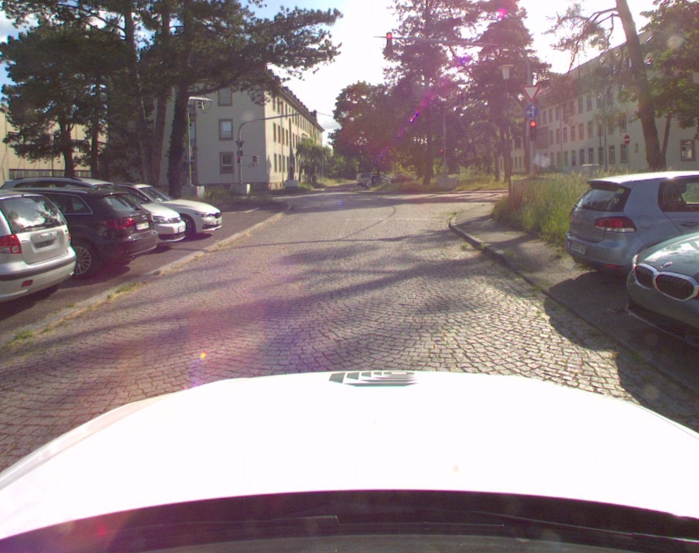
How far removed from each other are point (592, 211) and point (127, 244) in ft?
23.4

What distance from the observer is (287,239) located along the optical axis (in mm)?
12865

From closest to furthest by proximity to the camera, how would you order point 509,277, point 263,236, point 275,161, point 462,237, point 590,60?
point 509,277 → point 462,237 → point 263,236 → point 590,60 → point 275,161

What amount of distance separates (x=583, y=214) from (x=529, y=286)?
1.20 meters

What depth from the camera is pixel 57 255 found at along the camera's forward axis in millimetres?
6884

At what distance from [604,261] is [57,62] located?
868 inches

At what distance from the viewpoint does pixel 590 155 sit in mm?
66487

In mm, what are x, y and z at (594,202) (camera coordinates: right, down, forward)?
(3357, -995, 6977)

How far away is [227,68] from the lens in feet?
82.0

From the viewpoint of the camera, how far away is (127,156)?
47.3 meters

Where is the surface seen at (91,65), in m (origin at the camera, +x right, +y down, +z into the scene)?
(-10.60, -8.48, 20.56)

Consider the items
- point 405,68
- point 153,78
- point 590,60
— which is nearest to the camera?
point 153,78

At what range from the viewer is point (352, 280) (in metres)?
7.67

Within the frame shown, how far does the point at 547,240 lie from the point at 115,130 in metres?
45.8

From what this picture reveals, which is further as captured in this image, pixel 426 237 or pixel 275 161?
pixel 275 161

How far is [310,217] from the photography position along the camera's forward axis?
64.7 ft

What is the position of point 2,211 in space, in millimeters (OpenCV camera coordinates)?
(-3944, -747, 6058)

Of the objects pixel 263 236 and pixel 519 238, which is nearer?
pixel 519 238

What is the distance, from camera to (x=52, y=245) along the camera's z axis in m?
6.74

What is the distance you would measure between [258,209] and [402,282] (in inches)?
712

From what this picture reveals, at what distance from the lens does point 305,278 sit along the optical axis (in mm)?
7896

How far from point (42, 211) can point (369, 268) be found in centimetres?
474

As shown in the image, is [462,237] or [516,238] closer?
[516,238]
